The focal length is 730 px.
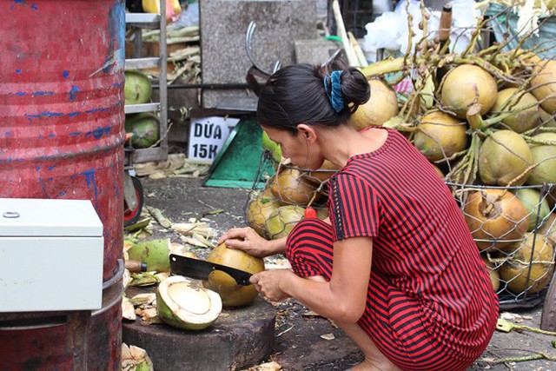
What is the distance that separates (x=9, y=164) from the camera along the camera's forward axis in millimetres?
2057

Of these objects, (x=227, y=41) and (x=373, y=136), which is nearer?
(x=373, y=136)

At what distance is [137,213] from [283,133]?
93.7 inches

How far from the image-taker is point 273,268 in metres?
3.80

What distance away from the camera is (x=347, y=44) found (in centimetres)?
484

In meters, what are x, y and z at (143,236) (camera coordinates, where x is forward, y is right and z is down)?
(4.46, -0.82, 0.31)

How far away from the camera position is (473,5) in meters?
4.63

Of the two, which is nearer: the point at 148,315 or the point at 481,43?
the point at 148,315

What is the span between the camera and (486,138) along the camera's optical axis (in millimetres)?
3490

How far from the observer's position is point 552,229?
11.9ft

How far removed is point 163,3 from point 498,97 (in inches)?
89.7

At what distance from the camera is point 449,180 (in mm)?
3482

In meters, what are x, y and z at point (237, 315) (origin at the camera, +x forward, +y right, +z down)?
(2.99, -0.17, 0.53)

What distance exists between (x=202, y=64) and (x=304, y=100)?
4064 mm

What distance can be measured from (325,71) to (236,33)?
3.96 metres

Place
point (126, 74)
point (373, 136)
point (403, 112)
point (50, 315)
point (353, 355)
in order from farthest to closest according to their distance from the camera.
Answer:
point (126, 74)
point (403, 112)
point (353, 355)
point (373, 136)
point (50, 315)

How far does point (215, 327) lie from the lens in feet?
9.36

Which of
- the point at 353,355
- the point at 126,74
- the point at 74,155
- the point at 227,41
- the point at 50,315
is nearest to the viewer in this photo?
the point at 50,315

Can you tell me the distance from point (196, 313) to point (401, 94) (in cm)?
181

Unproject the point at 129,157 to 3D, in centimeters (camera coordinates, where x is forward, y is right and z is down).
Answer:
(454, -93, -17)

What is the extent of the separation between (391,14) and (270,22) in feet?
4.62

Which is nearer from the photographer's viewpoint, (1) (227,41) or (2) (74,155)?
(2) (74,155)

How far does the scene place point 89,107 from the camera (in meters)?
2.17
